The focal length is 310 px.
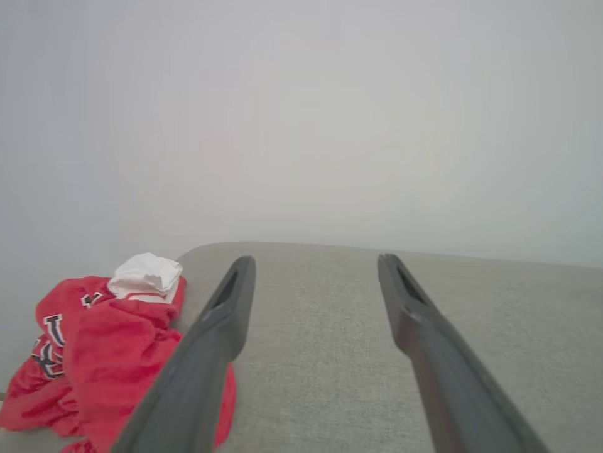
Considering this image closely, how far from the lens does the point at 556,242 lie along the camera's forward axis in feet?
1.973

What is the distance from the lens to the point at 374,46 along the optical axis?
52.0cm

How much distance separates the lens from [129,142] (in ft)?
2.113

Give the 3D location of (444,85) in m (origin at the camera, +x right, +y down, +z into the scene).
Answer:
(0.253, -0.250, 0.526)

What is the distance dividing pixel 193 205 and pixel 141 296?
1.384 feet

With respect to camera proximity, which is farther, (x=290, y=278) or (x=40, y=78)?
(x=40, y=78)

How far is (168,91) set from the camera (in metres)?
0.591

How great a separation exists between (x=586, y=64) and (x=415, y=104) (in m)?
0.294

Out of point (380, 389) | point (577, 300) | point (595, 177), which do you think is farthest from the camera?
point (595, 177)

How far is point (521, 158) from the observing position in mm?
553

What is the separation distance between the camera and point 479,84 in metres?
0.517

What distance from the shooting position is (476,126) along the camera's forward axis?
1.785ft

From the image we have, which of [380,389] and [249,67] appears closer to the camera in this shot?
[380,389]

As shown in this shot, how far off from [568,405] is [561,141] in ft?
1.624

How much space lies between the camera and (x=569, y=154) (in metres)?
0.535

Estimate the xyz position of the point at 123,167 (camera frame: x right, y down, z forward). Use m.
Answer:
(-0.380, -0.126, 0.669)

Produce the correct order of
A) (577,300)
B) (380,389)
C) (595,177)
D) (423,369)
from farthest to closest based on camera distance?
(595,177) → (577,300) → (380,389) → (423,369)

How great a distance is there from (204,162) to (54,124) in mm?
313

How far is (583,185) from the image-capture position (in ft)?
1.807

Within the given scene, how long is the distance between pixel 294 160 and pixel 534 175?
46.5cm

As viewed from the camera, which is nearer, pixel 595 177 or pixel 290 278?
pixel 290 278

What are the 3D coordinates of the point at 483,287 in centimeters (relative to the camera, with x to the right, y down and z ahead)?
(23.3, 7.9, 38.5)
